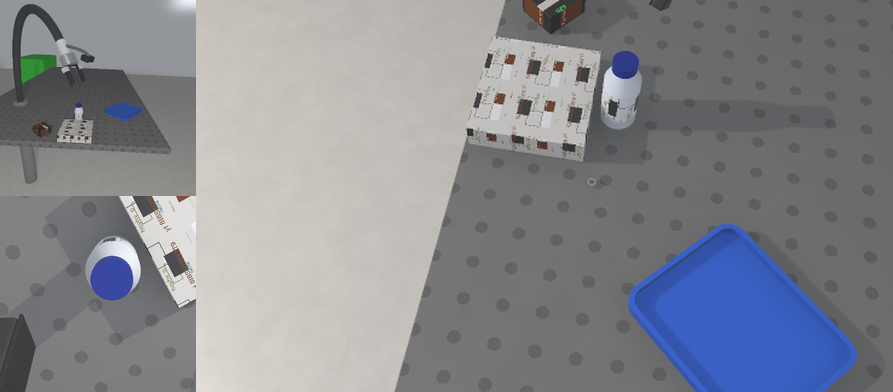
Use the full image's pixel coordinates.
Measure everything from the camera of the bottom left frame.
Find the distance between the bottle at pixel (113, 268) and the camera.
About 21.9 cm.
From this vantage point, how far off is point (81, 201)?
30.9 cm or so.
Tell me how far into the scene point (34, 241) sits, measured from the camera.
Close to 32.3 cm.
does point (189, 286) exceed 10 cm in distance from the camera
yes
